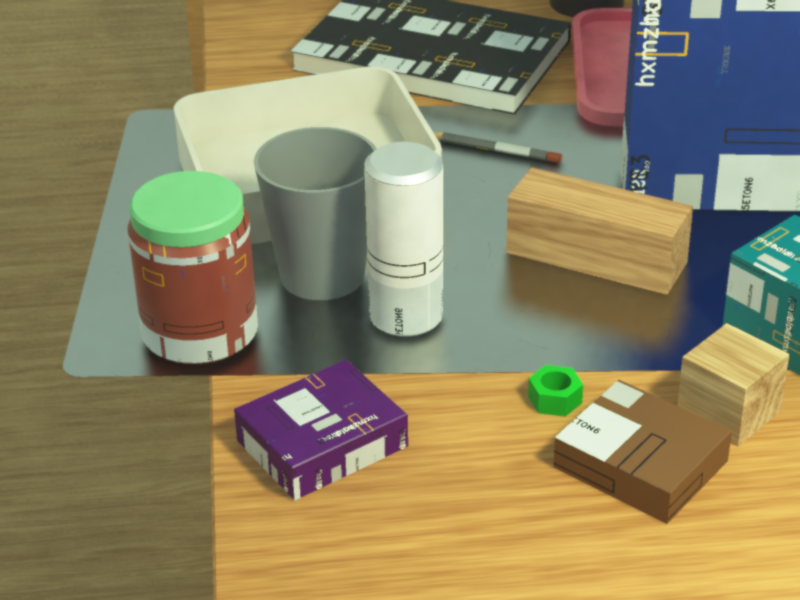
Guess how far pixel (335, 377) is from the lens. Give it in cm. Digits only.
111.9
I want to know how far the box at (321, 428) is from the camera. Give it in cm. Digits only.
107.7
Estimate the camera's range to the cup at (316, 219). Give it in cm. Digits only.
118.2
From this vantage point, how far off is the can at (404, 238)? Give it in cm. Digits only.
114.5
Which is nearer to the camera, would you say: pixel (198, 76) or pixel (299, 194)?
pixel (299, 194)
what is distance of the cube at (733, 381) to the camera
Give it in cm. Digits only.
107.6
Let me know the depth of pixel (207, 318). Give it in cm. Digits only.
114.9
